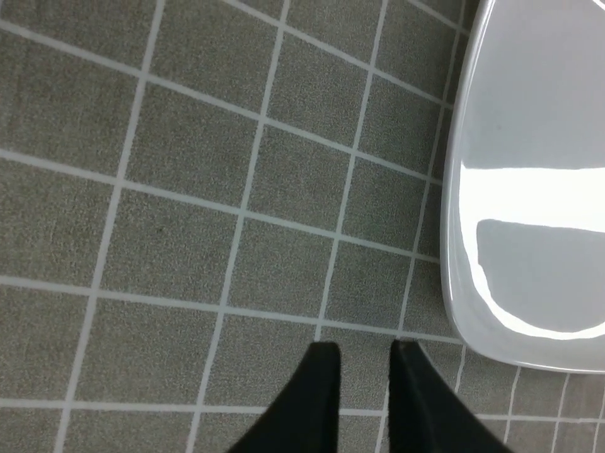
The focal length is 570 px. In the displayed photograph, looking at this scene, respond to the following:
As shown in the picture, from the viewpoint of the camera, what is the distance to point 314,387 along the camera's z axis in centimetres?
9.2

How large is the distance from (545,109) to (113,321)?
0.25 m

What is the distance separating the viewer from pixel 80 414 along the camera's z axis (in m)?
0.21

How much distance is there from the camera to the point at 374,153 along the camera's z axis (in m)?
0.27

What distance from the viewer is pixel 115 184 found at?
0.21 meters

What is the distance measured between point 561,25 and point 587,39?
0.03 meters

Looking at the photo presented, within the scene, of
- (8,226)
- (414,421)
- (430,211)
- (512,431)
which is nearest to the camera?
(414,421)

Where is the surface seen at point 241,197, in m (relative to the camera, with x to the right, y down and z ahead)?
(-0.025, -0.012, 0.234)

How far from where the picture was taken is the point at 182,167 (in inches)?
8.69

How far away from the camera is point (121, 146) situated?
0.21 m

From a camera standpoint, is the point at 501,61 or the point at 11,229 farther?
the point at 501,61

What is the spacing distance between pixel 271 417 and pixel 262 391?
0.16 metres

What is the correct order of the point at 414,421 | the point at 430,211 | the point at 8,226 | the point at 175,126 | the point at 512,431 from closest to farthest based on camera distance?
1. the point at 414,421
2. the point at 8,226
3. the point at 175,126
4. the point at 430,211
5. the point at 512,431

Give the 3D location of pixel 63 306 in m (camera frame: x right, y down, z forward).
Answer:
(-0.081, 0.027, 0.202)

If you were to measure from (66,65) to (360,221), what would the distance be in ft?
0.44

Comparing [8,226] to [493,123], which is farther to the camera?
[493,123]

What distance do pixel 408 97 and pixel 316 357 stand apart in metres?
0.20

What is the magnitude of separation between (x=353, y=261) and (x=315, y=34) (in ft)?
0.34

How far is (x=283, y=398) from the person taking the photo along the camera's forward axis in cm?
9.0

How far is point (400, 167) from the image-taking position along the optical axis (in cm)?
27.6

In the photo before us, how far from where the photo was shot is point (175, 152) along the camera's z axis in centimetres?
21.9

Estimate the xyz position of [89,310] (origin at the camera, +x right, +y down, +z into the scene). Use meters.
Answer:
(-0.074, 0.030, 0.206)

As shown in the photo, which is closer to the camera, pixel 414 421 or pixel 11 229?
pixel 414 421
